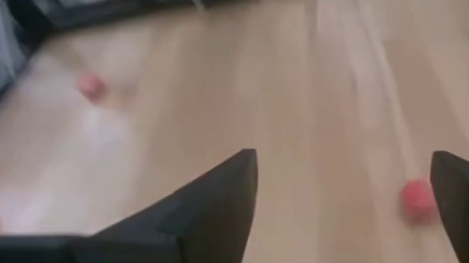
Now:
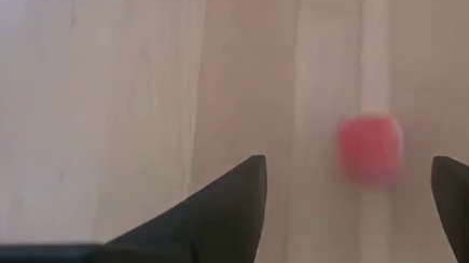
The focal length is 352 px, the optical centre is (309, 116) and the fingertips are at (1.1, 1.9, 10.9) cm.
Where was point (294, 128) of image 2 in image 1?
[372, 199]
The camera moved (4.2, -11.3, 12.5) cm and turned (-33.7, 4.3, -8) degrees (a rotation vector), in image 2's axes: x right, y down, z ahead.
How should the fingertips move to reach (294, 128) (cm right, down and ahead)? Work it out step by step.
Same point in image 1: (372, 199)
Lens distortion: small
With the camera's turn undone = (372, 199) rotated by (33.7, -4.3, 8) degrees = (349, -8)
Parallax in y = -8 - 128 = -136 px
Pixels from centre = -8 - 116 = -124 px
Depth = (focal length × move down - pixels from centre × move ahead) / parallax = (352 × (-11.3) - (-124) × 12.5) / (-136) = (-3977.6 - (-1550)) / (-136) = -2427.6 / (-136) = 17.8 cm
Right of the camera = (x - centre x) × depth / focal length = (294 - 309) × 17.8 / 352 = -0.8 cm
Down from the camera = (y - centre y) × depth / focal length = (128 - 116) × 17.8 / 352 = 0.6 cm
Offset = (right, down, depth) - fingertips = (-0.8, 0.6, 17.8) - (1.1, 1.9, 10.9) = (-1.9, -1.3, 6.9) cm
Between the fingers? no
